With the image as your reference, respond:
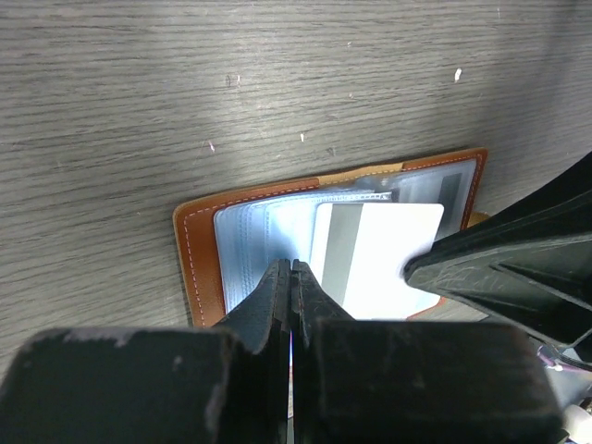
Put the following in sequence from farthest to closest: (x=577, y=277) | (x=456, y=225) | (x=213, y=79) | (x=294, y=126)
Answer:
(x=456, y=225) → (x=577, y=277) → (x=294, y=126) → (x=213, y=79)

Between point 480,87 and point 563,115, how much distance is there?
0.085m

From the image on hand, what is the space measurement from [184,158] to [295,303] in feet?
0.198

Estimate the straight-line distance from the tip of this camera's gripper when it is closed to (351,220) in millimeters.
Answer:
33

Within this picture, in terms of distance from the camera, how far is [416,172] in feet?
0.554

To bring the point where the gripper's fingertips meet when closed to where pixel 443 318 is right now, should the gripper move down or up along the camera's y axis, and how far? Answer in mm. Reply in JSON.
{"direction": "down", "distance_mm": 49}

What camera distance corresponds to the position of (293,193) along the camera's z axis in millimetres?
142

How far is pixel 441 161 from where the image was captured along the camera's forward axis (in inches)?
6.89

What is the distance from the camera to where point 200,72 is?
0.359 ft

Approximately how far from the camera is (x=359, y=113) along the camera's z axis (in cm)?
14.4

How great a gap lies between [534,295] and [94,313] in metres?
0.183

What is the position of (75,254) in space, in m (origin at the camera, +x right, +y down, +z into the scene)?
(-0.071, 0.010, 0.116)

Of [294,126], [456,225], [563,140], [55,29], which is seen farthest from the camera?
[563,140]

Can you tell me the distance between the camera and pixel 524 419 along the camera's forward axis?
0.095 feet

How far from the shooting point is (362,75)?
137 millimetres

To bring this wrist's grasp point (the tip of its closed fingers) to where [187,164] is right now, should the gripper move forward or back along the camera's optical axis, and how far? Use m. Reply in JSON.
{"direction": "back", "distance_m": 0.029}

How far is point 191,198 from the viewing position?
4.97 inches

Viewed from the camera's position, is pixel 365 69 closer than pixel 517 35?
Yes

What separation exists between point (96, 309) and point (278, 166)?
0.273 feet

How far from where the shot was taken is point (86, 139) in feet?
0.337

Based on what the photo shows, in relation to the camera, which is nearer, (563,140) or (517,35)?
(517,35)

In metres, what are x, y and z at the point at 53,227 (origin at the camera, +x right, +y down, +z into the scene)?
(-0.074, 0.001, 0.109)

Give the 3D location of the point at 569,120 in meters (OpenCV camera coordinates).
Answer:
(0.167, -0.063, 0.220)

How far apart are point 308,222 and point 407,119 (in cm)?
6.3

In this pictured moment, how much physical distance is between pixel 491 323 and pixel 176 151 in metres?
0.105

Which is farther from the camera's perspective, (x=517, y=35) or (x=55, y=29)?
(x=517, y=35)

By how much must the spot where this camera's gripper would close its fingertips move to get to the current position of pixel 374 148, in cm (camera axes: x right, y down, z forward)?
(3.6, -5.1, 0.6)
